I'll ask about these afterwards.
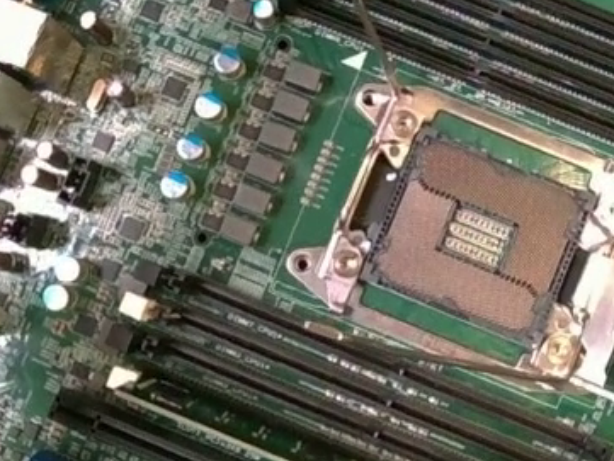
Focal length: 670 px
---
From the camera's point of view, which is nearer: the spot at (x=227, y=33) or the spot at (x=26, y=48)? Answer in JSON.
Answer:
{"result": "spot at (x=26, y=48)"}
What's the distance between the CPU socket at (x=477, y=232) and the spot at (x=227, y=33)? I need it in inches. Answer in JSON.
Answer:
{"result_in": 4.0}
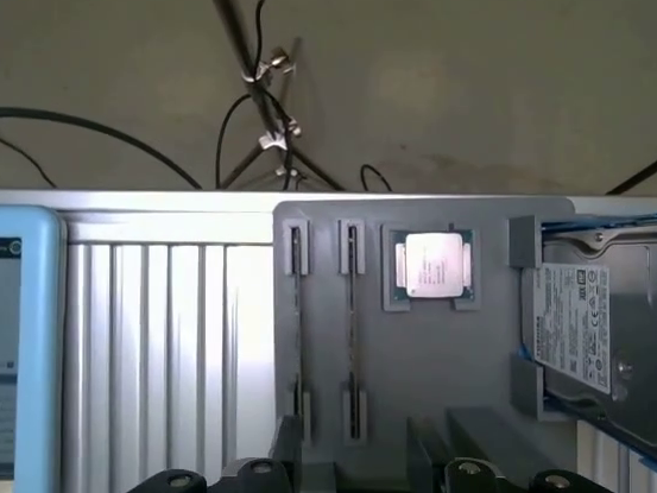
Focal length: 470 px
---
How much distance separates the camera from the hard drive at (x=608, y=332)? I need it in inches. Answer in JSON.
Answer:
{"result_in": 8.8}
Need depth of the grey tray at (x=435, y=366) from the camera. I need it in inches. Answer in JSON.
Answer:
{"result_in": 12.6}
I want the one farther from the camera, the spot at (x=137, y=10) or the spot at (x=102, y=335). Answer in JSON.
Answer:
{"result": "spot at (x=137, y=10)"}
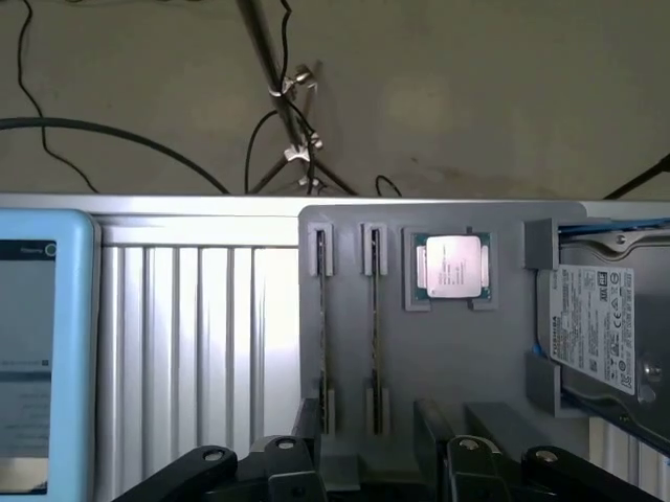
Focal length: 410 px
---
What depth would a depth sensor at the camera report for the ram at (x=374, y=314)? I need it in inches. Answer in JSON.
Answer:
{"result_in": 11.5}
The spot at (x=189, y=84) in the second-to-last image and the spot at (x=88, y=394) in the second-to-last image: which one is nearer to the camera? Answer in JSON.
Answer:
{"result": "spot at (x=88, y=394) in the second-to-last image"}
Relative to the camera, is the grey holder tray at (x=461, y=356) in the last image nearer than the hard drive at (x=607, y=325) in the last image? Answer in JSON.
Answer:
{"result": false}
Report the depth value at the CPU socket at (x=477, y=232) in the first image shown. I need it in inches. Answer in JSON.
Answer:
{"result_in": 8.2}
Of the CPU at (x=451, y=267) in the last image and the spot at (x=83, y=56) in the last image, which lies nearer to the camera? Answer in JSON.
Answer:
{"result": "CPU at (x=451, y=267) in the last image"}
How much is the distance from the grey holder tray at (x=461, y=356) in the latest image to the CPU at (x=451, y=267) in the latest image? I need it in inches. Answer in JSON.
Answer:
{"result_in": 2.6}
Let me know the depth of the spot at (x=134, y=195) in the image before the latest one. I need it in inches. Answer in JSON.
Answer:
{"result_in": 12.7}
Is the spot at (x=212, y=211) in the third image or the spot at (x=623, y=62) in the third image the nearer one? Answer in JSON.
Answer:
{"result": "spot at (x=212, y=211) in the third image"}
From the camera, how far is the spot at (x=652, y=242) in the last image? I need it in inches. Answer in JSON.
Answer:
{"result_in": 7.3}
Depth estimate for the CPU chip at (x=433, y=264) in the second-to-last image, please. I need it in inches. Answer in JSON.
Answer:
{"result_in": 12.1}
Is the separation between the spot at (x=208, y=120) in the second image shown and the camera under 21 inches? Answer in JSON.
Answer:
{"result": false}
